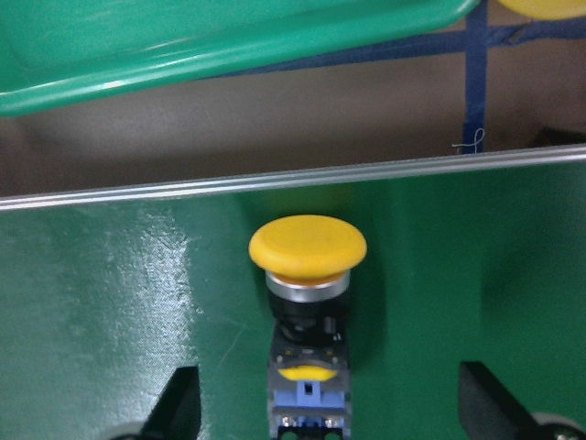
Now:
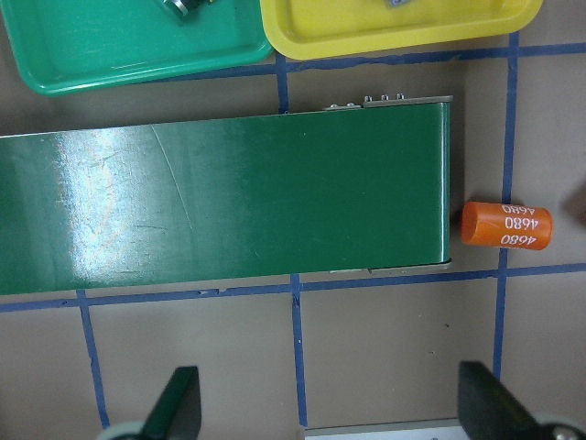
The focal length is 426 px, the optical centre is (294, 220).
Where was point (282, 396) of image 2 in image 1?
out of view
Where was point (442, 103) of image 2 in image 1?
out of view
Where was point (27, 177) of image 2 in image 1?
out of view
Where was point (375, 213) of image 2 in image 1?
out of view
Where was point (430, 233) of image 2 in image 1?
out of view
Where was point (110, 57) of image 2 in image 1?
[123, 29]
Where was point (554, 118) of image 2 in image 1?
out of view
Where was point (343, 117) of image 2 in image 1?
out of view
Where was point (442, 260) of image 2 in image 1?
out of view
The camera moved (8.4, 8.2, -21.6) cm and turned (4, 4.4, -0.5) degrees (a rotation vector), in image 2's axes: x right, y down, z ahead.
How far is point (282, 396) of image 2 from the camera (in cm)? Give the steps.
Match in image 1: out of view, so can't triangulate
Estimated depth ~ 52.1 cm
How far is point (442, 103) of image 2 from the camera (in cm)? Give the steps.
Match in image 1: out of view, so can't triangulate
Estimated depth ~ 37.0 cm
